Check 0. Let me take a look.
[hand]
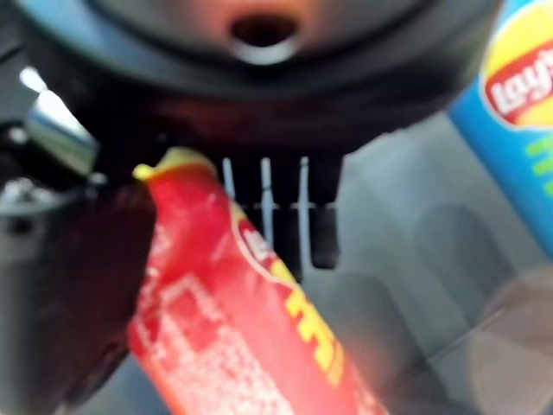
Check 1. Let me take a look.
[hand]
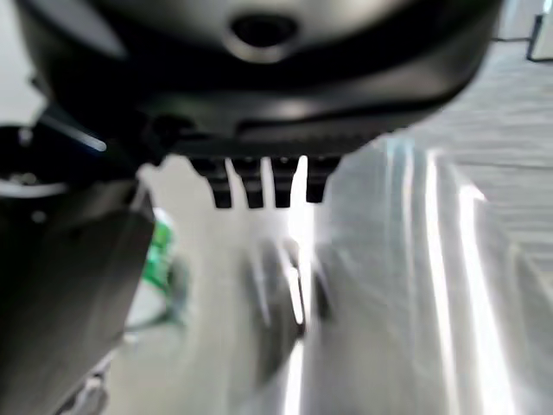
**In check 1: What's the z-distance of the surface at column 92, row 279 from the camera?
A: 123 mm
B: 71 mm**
B

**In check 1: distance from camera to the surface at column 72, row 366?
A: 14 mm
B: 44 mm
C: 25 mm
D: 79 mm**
D

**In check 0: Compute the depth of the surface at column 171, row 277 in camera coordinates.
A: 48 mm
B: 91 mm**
B

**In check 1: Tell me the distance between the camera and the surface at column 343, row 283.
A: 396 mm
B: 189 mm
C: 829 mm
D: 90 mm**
B

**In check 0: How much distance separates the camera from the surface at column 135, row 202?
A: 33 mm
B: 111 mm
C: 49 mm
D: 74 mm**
D

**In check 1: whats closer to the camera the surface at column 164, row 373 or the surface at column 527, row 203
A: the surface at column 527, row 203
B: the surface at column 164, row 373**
B

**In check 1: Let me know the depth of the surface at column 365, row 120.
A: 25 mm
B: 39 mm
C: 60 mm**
C

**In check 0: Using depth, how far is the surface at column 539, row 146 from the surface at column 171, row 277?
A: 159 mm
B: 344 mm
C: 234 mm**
A

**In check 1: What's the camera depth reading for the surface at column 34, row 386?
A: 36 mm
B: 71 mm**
B

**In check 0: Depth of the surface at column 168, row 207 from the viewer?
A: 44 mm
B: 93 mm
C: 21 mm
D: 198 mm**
B

